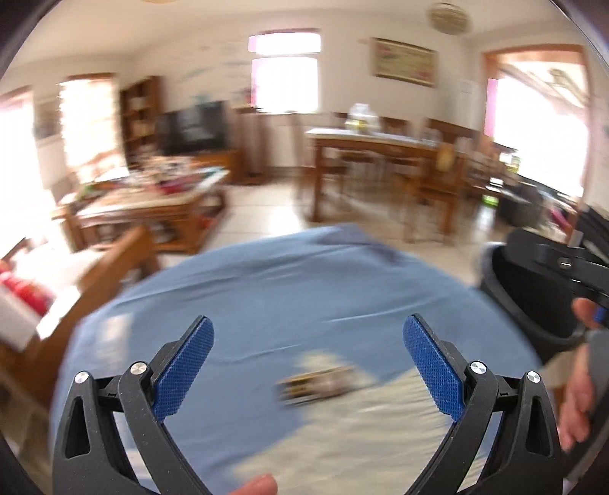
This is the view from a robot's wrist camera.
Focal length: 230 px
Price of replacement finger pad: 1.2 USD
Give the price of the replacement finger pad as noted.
1.2 USD
what is distance of the white cloth at column 343, row 438 to the camera
It's about 13.4 cm away.
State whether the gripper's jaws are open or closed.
The gripper's jaws are open.
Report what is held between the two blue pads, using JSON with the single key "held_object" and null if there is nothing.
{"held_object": null}
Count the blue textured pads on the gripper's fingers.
Two pads
